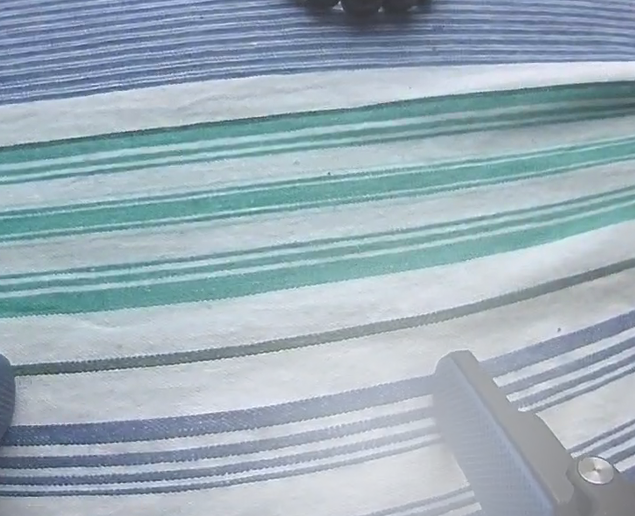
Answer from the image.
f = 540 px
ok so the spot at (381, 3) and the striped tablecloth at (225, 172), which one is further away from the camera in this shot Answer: Looks like the spot at (381, 3).
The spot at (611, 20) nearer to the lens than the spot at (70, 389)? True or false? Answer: false
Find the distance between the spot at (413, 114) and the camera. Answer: It's roughly 148 mm from the lens.
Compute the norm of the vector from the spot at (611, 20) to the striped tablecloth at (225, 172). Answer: About 176 mm.
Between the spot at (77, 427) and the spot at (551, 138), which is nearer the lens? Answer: That's the spot at (77, 427).
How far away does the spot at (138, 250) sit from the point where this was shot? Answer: The depth is 122 mm.
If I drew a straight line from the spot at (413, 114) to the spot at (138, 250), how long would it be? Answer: Straight line: 84 mm.
